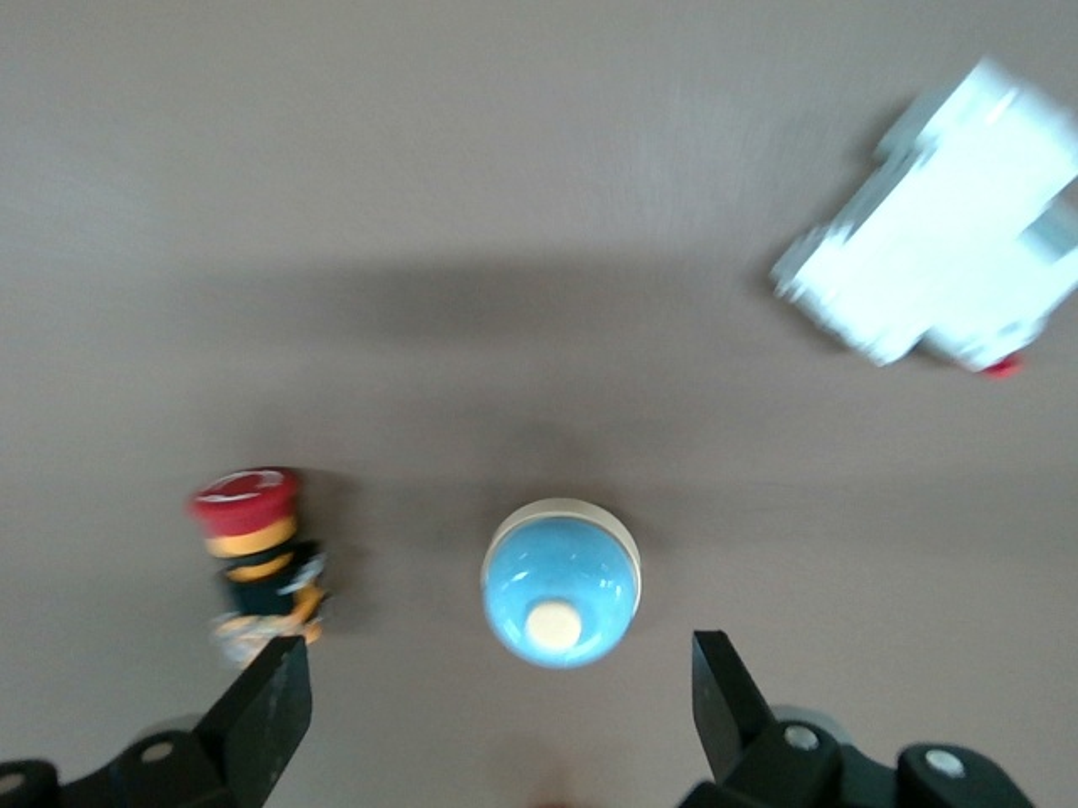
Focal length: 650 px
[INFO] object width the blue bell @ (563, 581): 6 cm
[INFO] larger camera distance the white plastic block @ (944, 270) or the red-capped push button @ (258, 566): The red-capped push button
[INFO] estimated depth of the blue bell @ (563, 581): 23 cm
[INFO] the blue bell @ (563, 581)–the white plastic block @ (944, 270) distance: 16 cm
